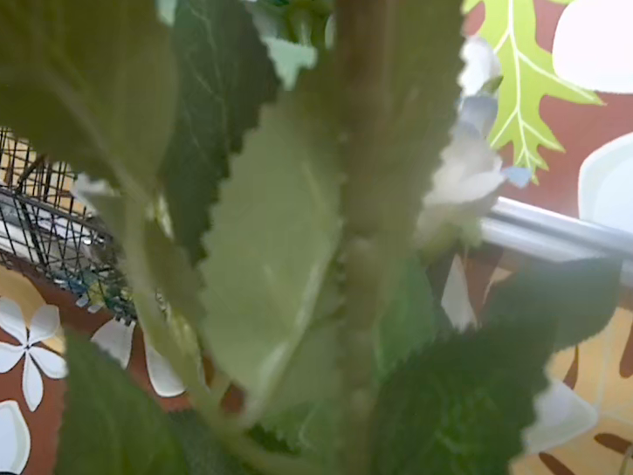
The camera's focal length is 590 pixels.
camera-to-pixel x=480, y=196 distance:
17.2 centimeters
pixel x=500, y=40 distance from viewpoint:
40.6 centimeters
pixel x=562, y=415 depth (from camera):
40.9 centimeters
pixel x=576, y=176 depth:
39.6 centimeters
camera range to pixel x=608, y=223:
39.0 centimeters
spatial distance pixel x=608, y=223 to pixel x=480, y=196:
26.5 centimeters
